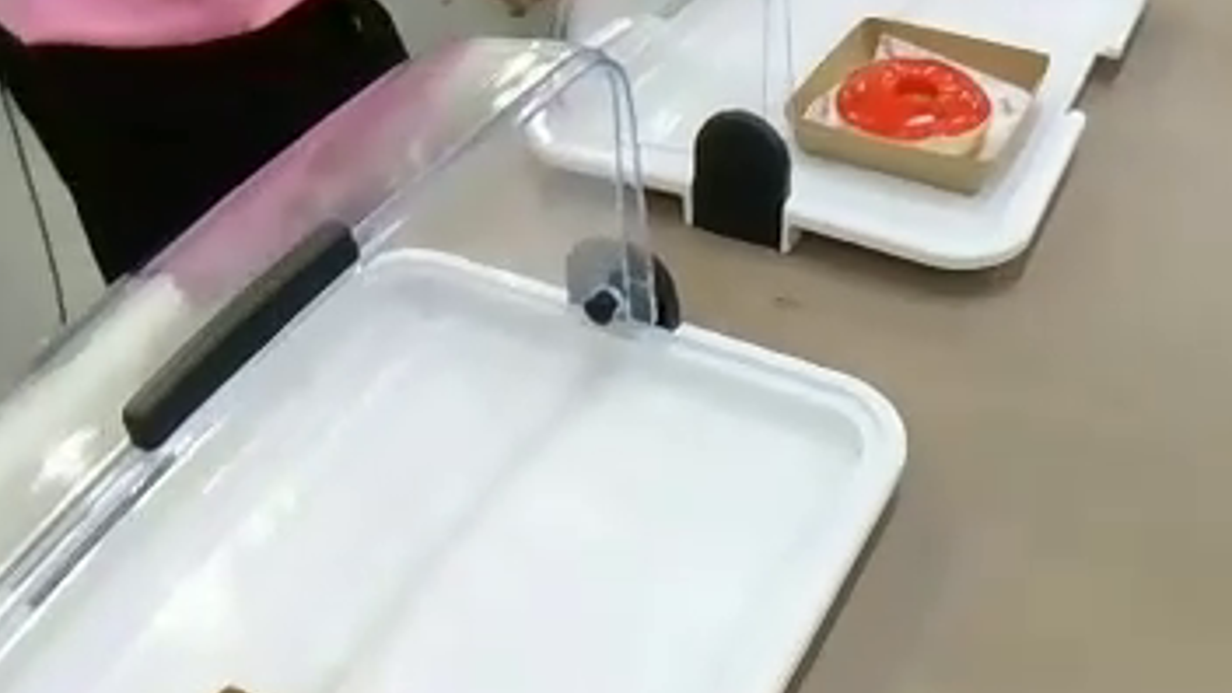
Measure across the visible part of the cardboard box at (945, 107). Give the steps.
Actual size ≈ 14.0 cm
Endpoints: (814, 73), (1027, 129)
Size in the image = √((1027 − 814)² + (129 − 73)²) = 220 px
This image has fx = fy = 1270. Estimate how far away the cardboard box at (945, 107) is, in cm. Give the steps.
Depth = focal length × actual size ÷ size in the image = 1270 × 14.0 ÷ 220 = 80.8 cm
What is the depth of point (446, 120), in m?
0.43
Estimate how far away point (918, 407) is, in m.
0.60
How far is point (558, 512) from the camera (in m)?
0.54
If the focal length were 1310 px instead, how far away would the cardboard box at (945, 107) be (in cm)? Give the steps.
Depth = focal length × actual size ÷ size in the image = 1310 × 14.0 ÷ 220 = 83.4 cm
